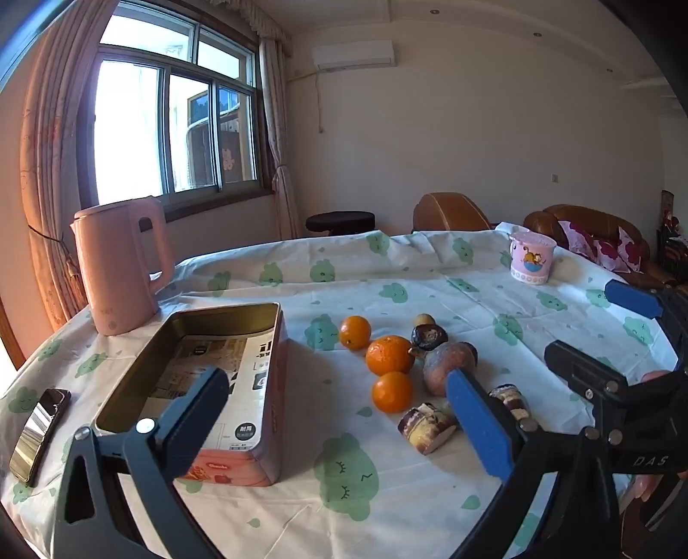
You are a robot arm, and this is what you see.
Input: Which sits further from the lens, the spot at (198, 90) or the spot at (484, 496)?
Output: spot at (198, 90)
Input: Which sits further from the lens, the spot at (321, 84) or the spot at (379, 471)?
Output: spot at (321, 84)
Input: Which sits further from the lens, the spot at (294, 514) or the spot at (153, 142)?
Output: spot at (153, 142)
